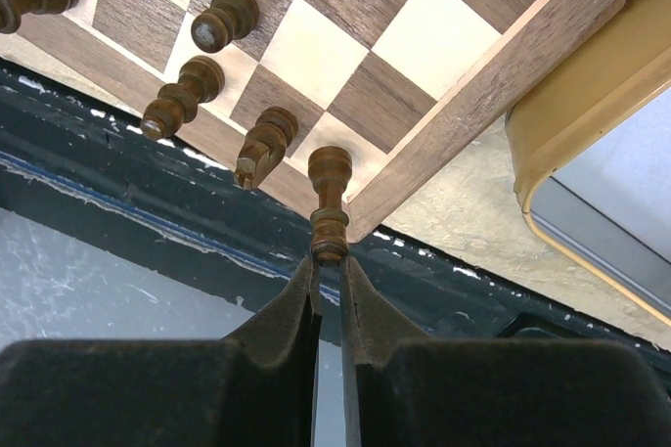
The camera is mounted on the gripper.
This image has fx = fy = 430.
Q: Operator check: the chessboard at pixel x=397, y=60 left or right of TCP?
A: Right.
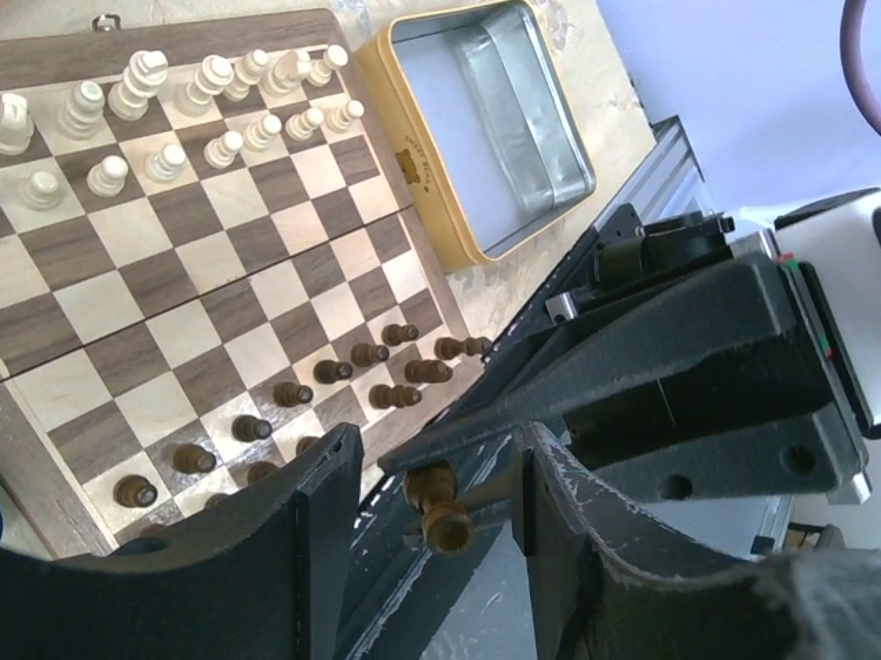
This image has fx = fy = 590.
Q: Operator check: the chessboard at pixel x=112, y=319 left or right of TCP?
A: Left.
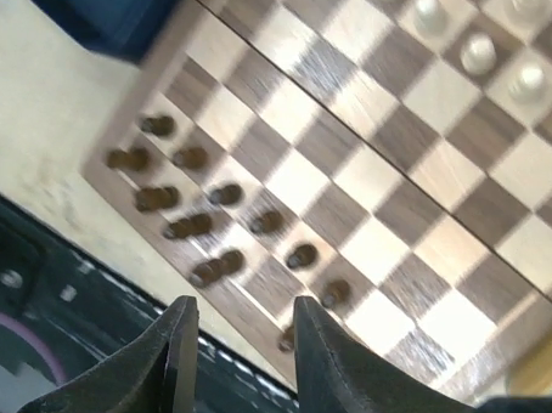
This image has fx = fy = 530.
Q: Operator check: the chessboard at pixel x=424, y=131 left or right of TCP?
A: Right.
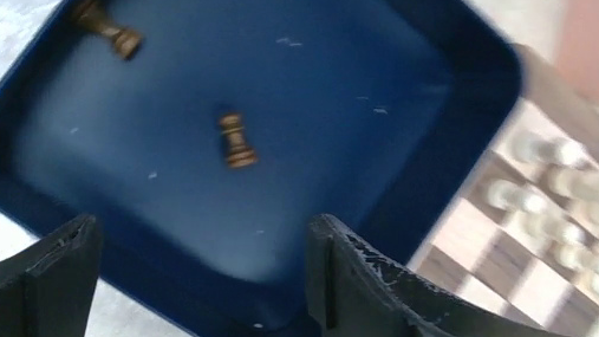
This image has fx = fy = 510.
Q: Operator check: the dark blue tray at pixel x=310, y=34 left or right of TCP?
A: Right.
